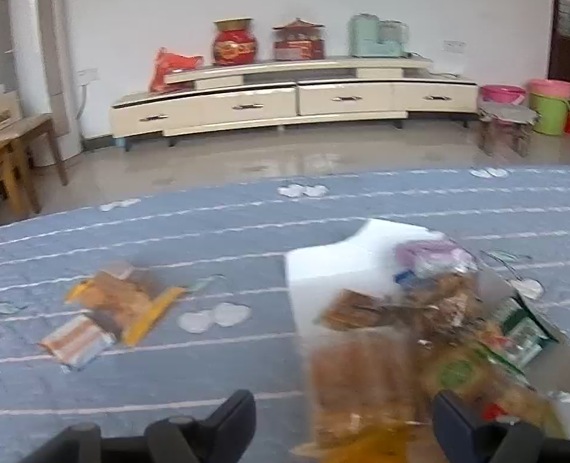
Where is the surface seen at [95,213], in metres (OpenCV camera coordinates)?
(-0.271, -0.033, 0.602)

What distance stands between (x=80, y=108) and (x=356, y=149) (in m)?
1.825

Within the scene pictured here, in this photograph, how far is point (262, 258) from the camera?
0.452m

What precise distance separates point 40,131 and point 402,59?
2070mm

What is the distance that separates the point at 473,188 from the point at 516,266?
0.651ft

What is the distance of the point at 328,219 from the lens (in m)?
0.515

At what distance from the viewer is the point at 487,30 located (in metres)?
2.571

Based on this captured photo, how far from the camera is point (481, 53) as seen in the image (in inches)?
104.26

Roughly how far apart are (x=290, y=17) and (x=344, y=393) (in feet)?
8.847

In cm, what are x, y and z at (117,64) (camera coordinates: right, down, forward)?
(-109.5, -109.3, 261.0)

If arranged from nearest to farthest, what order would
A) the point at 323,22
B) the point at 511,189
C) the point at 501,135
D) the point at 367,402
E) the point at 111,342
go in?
the point at 367,402 → the point at 111,342 → the point at 511,189 → the point at 501,135 → the point at 323,22

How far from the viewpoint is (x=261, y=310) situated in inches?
14.74

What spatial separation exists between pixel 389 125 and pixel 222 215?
7.888 ft

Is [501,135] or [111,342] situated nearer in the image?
[111,342]

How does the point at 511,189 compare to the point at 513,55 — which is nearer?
the point at 511,189

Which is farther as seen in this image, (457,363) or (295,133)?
(295,133)

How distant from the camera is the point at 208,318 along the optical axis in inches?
14.55

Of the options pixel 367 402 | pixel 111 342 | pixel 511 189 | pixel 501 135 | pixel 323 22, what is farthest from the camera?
pixel 323 22

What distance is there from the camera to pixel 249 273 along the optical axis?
1.408 ft

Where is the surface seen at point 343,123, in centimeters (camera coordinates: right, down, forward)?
(35.7, -69.5, 280.8)

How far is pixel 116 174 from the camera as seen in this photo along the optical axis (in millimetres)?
2347

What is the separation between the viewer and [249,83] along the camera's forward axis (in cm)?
255.8

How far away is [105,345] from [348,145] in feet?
7.371
